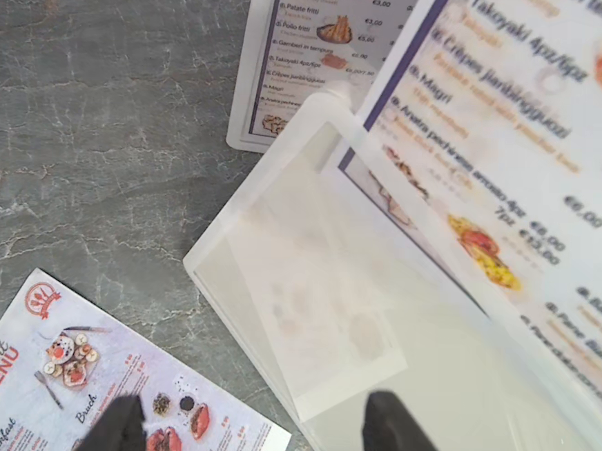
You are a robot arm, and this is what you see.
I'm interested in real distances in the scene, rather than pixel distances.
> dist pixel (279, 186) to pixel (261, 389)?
~186 millimeters
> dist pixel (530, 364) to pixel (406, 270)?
~45 millimeters
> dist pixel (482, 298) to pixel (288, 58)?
~182 millimeters
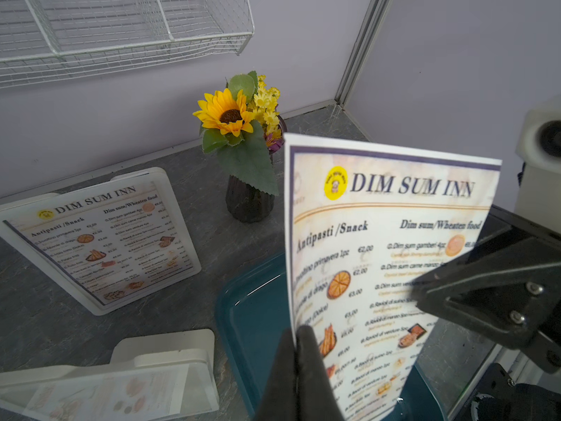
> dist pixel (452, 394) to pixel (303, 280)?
~528 millimeters
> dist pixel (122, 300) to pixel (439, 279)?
~455 millimeters
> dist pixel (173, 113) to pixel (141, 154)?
~121 millimeters
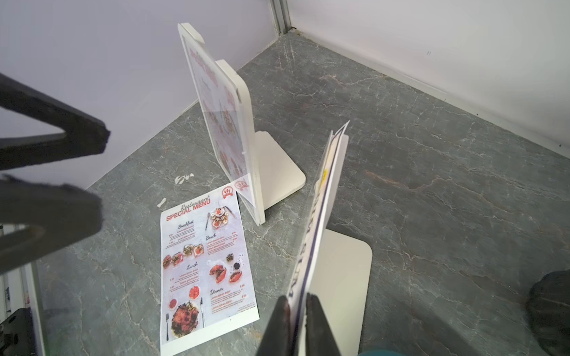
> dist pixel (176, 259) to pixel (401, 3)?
~536 millimeters
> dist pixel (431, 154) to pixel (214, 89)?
~327 millimeters
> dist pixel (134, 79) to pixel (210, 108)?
~289 millimeters
